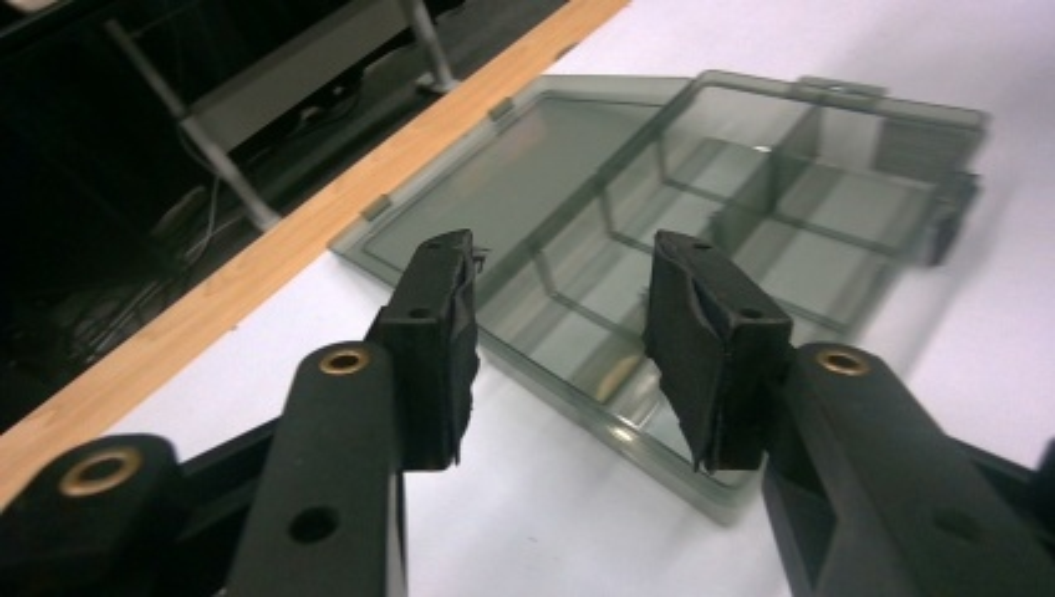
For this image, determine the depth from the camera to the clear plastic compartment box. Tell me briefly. Somewhere near 26.8 cm.
